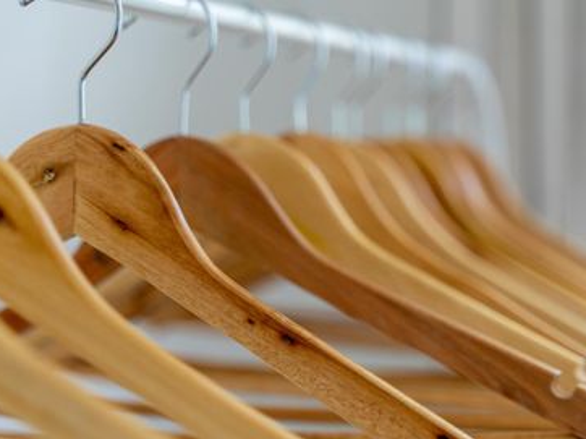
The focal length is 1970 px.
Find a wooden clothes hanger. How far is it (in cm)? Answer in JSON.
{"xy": [463, 303], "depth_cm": 92.3}
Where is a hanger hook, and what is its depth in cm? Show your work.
Pixel: (311, 76)
Edges: (297, 130), (322, 23)
Span in the image = √((322 - 297)² + (130 - 23)²) = 110 px
Physical span ≈ 6.3 cm
Depth = focal length × physical span / span in the image = 1970 × 6.3 / 110 = 112.8 cm
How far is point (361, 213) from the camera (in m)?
1.01
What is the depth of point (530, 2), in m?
1.52
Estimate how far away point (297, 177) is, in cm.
95.6
